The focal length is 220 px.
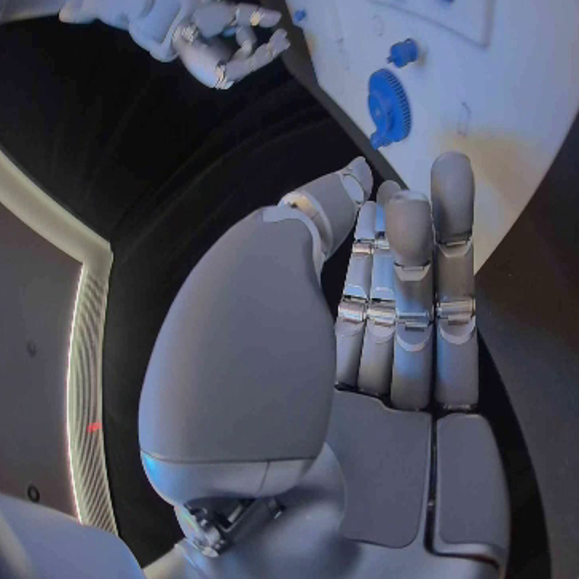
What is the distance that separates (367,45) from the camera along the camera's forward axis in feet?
0.486

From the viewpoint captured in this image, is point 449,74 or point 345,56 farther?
point 345,56

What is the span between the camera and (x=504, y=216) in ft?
0.311

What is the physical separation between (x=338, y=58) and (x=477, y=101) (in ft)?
0.729

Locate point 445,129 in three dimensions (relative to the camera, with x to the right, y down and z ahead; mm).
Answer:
(116, -95, 116)

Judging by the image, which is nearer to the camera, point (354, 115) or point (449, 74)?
point (449, 74)

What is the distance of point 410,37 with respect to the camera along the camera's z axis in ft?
0.311

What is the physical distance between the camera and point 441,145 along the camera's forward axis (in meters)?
0.131

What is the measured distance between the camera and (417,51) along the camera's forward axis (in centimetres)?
8.8

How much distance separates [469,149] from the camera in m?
0.102

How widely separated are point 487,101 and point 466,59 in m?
0.023

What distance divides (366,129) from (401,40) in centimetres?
16.0

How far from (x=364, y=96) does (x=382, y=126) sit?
70 mm

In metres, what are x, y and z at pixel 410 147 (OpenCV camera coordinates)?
(0.122, -0.115, 0.177)

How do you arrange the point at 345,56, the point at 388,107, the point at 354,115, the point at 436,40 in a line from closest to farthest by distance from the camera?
the point at 436,40
the point at 388,107
the point at 345,56
the point at 354,115

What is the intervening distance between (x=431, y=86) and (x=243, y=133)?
0.931 meters

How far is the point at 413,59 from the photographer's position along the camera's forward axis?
90 mm

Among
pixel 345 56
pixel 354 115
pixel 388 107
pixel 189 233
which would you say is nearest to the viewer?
pixel 388 107

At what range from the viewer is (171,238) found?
874 millimetres

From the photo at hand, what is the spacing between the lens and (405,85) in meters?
0.132

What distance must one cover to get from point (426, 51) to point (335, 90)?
9.29 inches

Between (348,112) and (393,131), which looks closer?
(393,131)

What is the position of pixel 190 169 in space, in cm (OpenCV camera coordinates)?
(-48.2, -44.1, 91.3)
